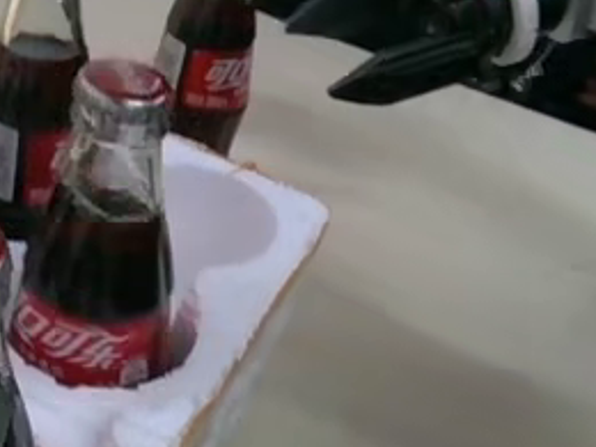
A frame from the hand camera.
is the spot at pixel x=12, y=69 more distant from the lens than the spot at pixel x=587, y=136
No
is the spot at pixel x=60, y=292 more distant from the lens than the spot at pixel x=461, y=17
No
is the spot at pixel x=289, y=228 more distant from the lens than the spot at pixel x=549, y=12
No
For this image, determine the depth of the spot at pixel x=207, y=85.
About 485 millimetres
Say how far the spot at pixel x=60, y=292 is from the spot at pixel x=549, y=12.
About 291 millimetres
what's the real distance the spot at pixel x=12, y=69 to the spot at pixel x=207, y=85
About 149 millimetres
